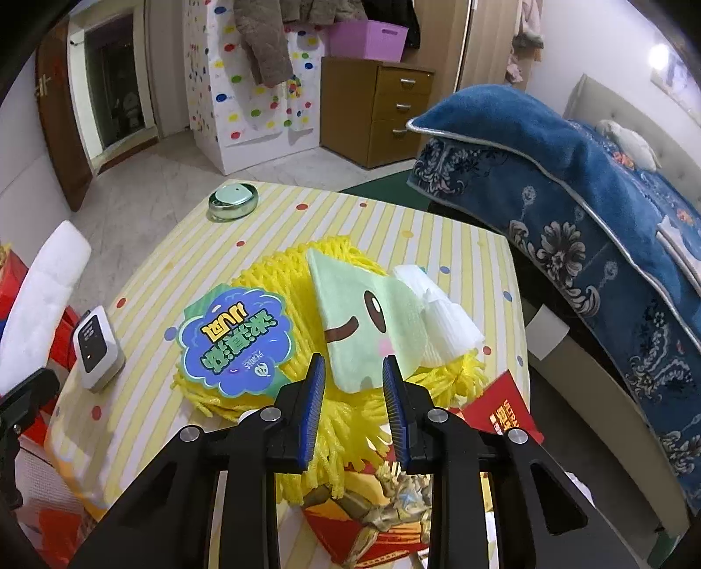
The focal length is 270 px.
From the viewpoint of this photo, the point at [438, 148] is 0.449 m away.
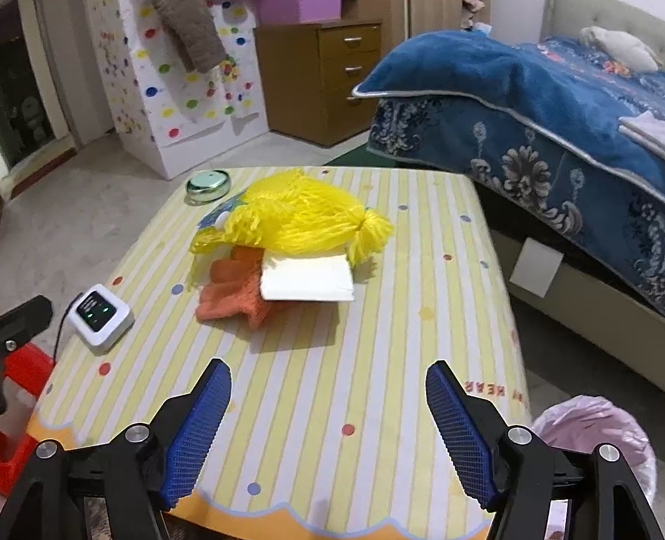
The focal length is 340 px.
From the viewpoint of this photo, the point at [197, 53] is 1.059 m away.
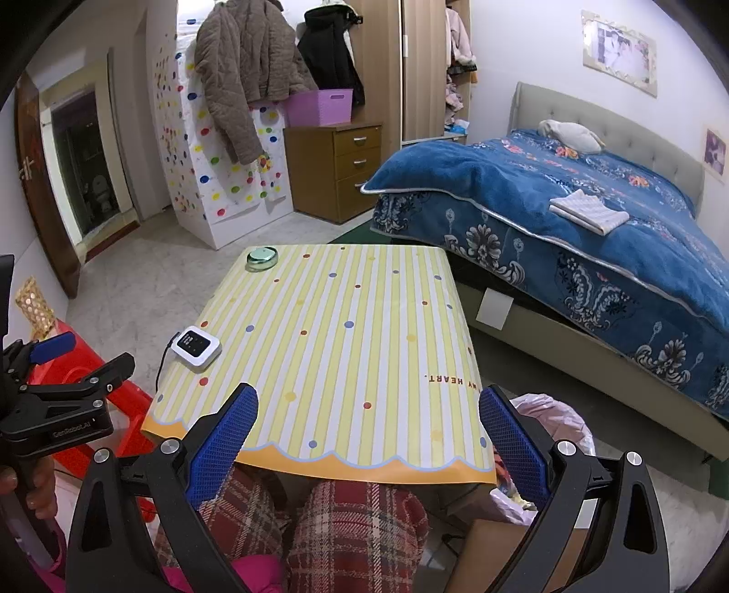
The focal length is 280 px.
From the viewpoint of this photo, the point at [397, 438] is 0.298 m away.
